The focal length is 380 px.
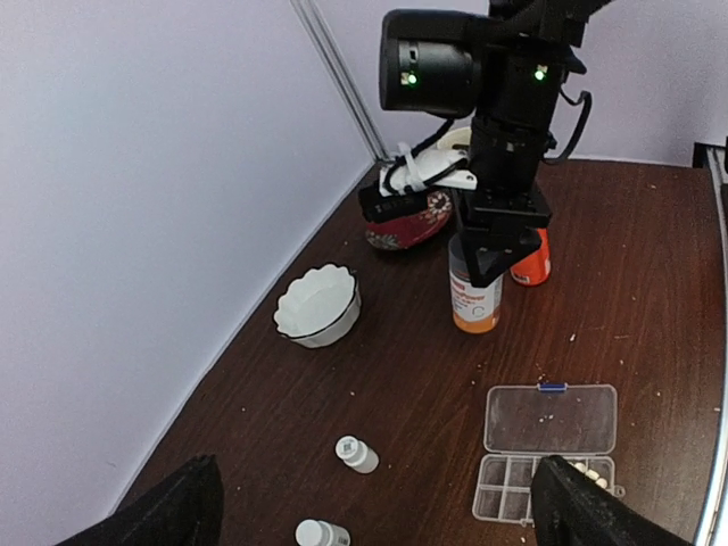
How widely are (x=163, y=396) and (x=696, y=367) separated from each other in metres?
0.761

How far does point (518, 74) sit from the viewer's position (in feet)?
0.675

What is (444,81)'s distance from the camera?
0.209 metres

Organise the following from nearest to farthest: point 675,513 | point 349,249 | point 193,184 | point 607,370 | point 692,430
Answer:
1. point 675,513
2. point 692,430
3. point 607,370
4. point 193,184
5. point 349,249

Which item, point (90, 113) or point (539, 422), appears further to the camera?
point (90, 113)

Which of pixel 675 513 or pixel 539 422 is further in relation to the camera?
pixel 539 422

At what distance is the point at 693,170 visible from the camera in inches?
17.87

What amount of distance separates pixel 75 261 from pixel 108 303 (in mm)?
85

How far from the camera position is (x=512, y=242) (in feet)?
0.919

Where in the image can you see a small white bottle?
(321,536)

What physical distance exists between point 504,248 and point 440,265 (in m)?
0.270

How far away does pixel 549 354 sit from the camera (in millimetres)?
389

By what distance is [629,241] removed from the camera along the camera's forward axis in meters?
0.434

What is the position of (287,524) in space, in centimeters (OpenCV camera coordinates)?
(-10.0, 27.5, 37.3)

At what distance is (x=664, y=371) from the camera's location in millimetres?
312

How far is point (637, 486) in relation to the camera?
258 millimetres

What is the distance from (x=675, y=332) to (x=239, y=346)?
637mm

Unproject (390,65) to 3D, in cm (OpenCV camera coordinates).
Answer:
(1.0, -13.0, 20.2)
